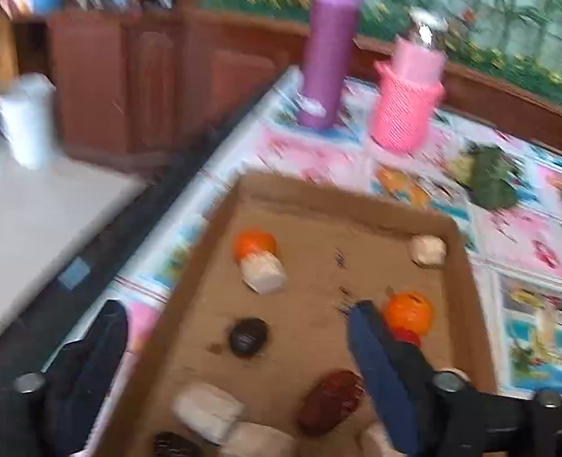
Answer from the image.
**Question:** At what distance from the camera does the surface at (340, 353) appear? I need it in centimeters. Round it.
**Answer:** Approximately 24 centimeters.

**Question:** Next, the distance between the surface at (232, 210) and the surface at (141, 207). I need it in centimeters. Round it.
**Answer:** roughly 8 centimeters

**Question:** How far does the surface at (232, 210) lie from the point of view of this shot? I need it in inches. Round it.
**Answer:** 13 inches.

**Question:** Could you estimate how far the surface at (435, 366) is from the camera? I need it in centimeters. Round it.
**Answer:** 24 centimeters from the camera.

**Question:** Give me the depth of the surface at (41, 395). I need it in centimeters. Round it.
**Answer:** The depth is 6 centimeters.

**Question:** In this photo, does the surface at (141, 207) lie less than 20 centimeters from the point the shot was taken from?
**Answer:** no

